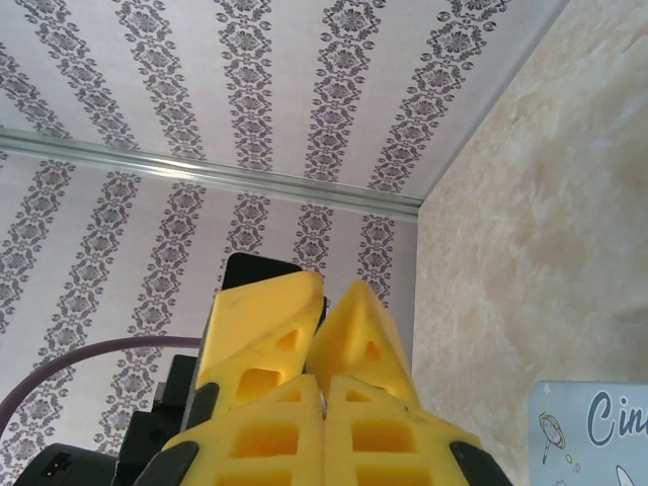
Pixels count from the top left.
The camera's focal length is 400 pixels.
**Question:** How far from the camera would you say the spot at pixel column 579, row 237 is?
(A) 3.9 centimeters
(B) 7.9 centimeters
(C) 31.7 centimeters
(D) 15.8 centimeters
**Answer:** (C)

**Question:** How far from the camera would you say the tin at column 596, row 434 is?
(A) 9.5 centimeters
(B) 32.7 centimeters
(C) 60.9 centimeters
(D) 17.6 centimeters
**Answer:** (D)

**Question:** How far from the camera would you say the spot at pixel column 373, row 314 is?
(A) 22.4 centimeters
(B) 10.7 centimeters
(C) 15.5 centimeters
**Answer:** (B)

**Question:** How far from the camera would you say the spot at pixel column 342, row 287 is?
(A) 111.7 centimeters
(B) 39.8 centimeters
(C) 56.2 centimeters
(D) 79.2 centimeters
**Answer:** (D)

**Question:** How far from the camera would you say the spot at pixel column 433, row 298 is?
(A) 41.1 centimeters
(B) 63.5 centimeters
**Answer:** (B)

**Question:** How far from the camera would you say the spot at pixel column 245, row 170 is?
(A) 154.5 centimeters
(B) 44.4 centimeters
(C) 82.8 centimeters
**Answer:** (C)

